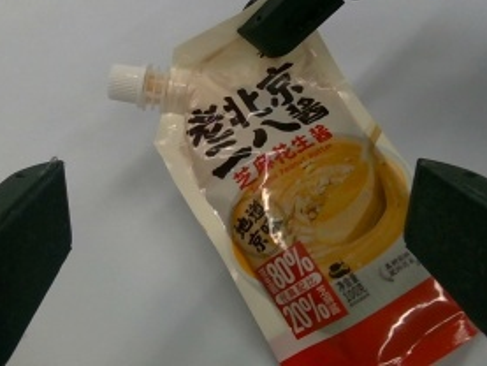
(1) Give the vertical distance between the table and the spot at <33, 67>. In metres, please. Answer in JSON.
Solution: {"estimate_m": 0.000}
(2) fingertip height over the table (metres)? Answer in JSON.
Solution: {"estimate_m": 0.074}
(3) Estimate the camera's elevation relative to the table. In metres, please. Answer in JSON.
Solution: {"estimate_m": 0.169}
